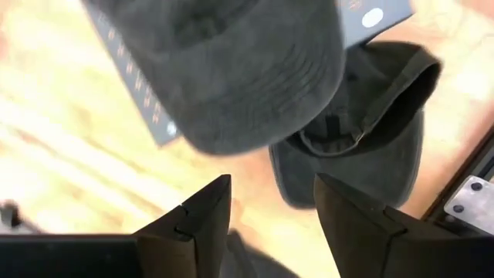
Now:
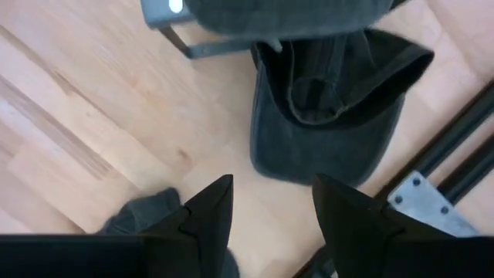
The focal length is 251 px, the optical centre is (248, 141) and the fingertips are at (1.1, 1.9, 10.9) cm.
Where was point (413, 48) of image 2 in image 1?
[417, 58]
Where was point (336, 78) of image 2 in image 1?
[346, 109]
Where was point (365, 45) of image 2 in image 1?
[366, 66]
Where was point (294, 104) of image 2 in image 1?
[312, 142]
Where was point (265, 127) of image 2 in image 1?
[291, 173]
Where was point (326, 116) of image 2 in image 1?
[347, 144]
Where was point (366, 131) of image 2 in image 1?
[394, 149]
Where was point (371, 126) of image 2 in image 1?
[397, 144]
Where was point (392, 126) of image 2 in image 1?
[418, 140]
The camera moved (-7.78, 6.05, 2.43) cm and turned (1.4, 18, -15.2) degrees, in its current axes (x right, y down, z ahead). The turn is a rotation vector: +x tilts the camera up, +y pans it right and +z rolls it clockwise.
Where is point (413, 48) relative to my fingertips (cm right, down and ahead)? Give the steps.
Same point in image 1: (417, 58)
Lens distortion: small
Corrected for the turn = (417, 58) rotated by (-1.4, -18, 15.2) degrees = (332, 107)
Shift in x = 332 - 413 = -81 px
Pixels from centre = 332 - 248 = 84 px
Depth = (focal length * move right - pixels from centre * move ahead) / shift = (251 * (-7.78) - 84 * 2.43) / (-81) = (-1952.78 - 204.12) / (-81) = -2156.9 / (-81) = 26.6 cm
Right of the camera: about 17.7 cm
Down from the camera: about -10.0 cm
From the fingertips = (right, down, depth) - fingertips = (17.7, -10.0, 26.6) - (1.1, 1.9, 10.9) = (16.6, -11.9, 15.7) cm
Would the fingertips close on that exact spot? no
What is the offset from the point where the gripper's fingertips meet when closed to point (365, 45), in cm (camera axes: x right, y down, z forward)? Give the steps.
Same point in image 1: (366, 66)
Lens distortion: small
Corrected for the turn = (366, 66) rotated by (-1.4, -18, 15.2) degrees = (293, 100)
Shift in x = 293 - 365 = -72 px
Pixels from centre = 293 - 248 = 45 px
Depth = (focal length * move right - pixels from centre * move ahead) / shift = (251 * (-7.78) - 45 * 2.43) / (-72) = (-1952.78 - 109.35) / (-72) = -2062.13 / (-72) = 28.6 cm
Right of the camera = (x - centre x) * depth / focal length = (365 - 248) * 28.6 / 251 = 13.3 cm
Down from the camera = (y - centre y) * depth / focal length = (45 - 141) * 28.6 / 251 = -10.9 cm
From the fingertips = (right, down, depth) - fingertips = (13.3, -10.9, 28.6) - (1.1, 1.9, 10.9) = (12.2, -12.8, 17.7) cm
Would the fingertips close on that exact spot? no
